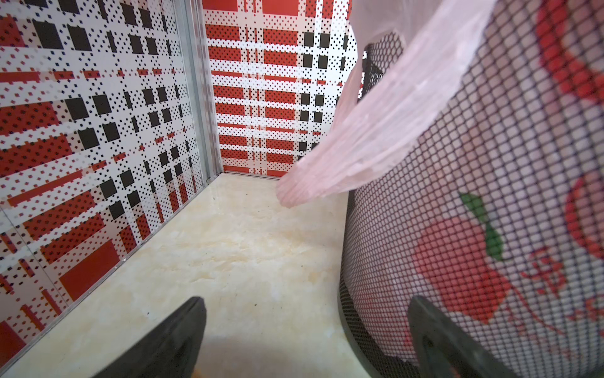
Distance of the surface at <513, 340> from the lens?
Approximately 4.2 in.

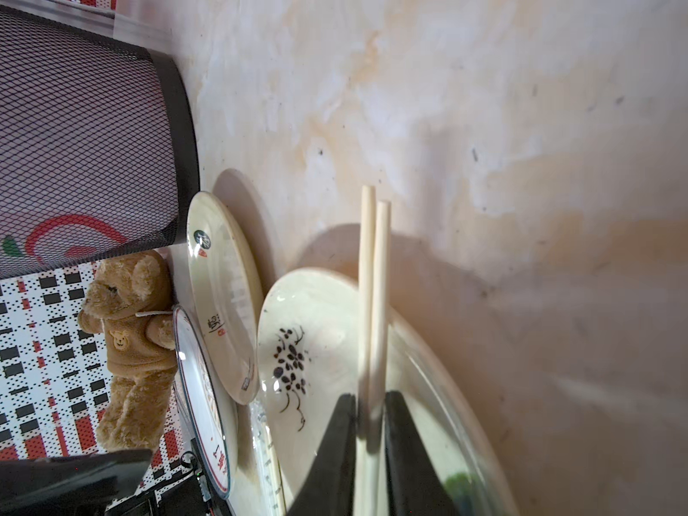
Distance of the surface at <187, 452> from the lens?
Approximately 22.9 in.

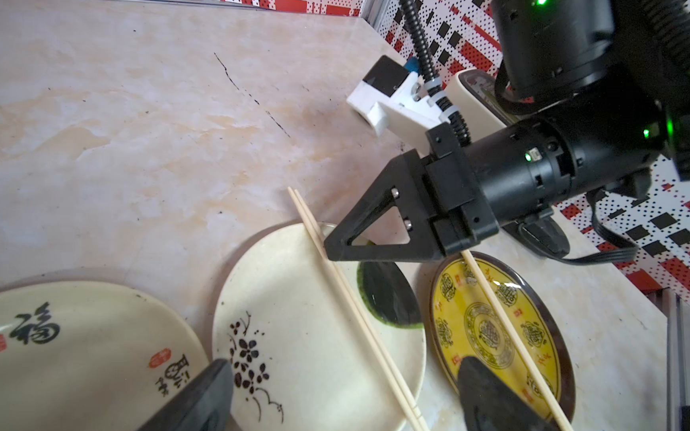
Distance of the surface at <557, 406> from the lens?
Approximately 8.2 in.

